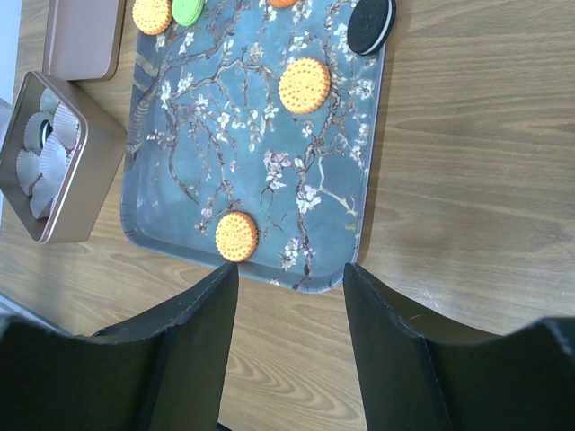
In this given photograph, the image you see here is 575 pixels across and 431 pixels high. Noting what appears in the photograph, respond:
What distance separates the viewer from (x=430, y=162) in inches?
10.49

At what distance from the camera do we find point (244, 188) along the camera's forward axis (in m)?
0.349

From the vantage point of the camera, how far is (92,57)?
499 millimetres

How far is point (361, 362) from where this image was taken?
0.109 m

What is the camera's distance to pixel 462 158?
0.838ft

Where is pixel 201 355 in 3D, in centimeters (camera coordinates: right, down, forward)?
(-2.3, 3.5, 9.0)

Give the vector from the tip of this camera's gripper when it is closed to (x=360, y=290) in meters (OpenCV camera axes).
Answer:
(0.023, 0.006, -0.041)

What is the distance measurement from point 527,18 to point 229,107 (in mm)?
257

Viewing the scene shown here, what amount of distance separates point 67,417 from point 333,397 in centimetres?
29.8

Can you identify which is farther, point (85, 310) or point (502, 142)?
point (85, 310)

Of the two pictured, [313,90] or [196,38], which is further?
[196,38]

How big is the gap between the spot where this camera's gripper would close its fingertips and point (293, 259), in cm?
17.3

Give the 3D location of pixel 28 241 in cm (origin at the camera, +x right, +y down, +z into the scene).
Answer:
(-44.7, 4.1, 59.0)

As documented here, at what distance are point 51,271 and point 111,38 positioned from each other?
14.32 inches

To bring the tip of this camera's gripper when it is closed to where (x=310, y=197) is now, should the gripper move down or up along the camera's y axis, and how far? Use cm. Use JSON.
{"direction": "up", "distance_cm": 3.5}

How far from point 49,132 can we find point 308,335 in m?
0.478

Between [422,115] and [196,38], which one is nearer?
[422,115]

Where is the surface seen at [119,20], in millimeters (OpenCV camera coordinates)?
(-229, -264, 463)

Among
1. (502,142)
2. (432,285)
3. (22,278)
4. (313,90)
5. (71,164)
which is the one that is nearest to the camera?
(502,142)

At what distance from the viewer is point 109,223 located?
1.553 ft

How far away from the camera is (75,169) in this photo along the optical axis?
423mm

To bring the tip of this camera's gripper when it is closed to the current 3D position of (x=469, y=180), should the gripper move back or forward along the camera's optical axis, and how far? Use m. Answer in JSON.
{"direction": "forward", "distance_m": 0.103}

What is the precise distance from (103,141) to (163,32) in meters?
0.151

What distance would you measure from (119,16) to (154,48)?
3.72 inches

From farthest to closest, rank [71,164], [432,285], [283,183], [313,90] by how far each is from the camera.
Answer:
[71,164]
[283,183]
[313,90]
[432,285]

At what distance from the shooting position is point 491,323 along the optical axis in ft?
0.800

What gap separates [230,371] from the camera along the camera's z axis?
0.362 meters
